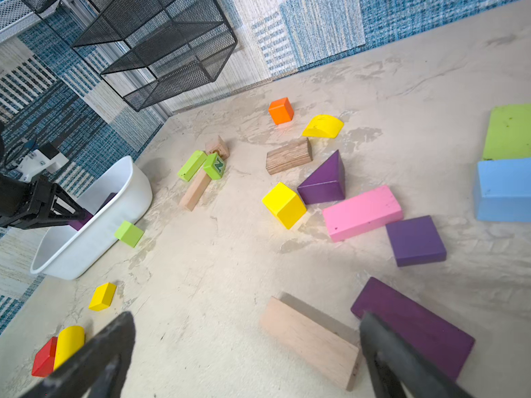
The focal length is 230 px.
One person says the purple wedge is left of the flat purple square in the camera view; another says right. Which word did the correct person use: right or left?
left
Would pushing the flat purple brick at pixel (420, 320) to the right, as seen from the camera, move it toward the plain wooden bar at pixel (310, 343)?
no
In the horizontal range covered by the purple wedge and the flat purple square, is the purple wedge at the left or right end?
left
In a top-to-bottom list of what's in the photo, would the purple wedge be placed after the flat purple brick at pixel (420, 320)?
no
Which side should I shove the flat purple brick at pixel (420, 320) from, left or right, so it slides out of the frame across the more distant side edge?
right
Using screen coordinates where y increases downward, is the dy needed to move a cursor from the flat purple square to the plain wooden bar at pixel (310, 343) negative or positive?
positive
